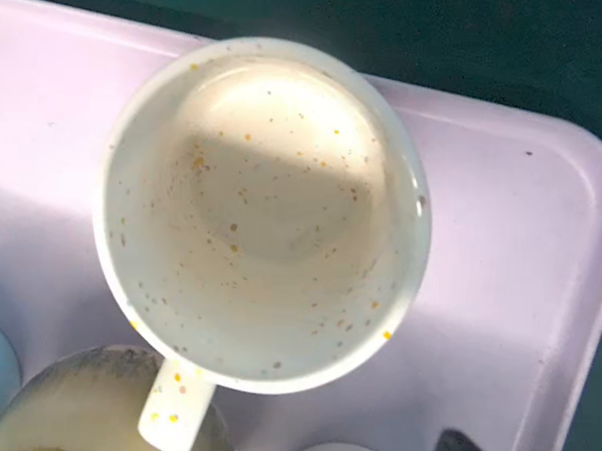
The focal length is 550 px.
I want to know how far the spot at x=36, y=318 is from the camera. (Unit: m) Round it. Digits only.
0.26
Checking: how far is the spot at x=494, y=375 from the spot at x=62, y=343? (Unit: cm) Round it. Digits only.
19
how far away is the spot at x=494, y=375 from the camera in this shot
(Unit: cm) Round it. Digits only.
25
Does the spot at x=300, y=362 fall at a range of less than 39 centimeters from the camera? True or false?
true
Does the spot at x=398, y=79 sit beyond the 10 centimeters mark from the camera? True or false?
true
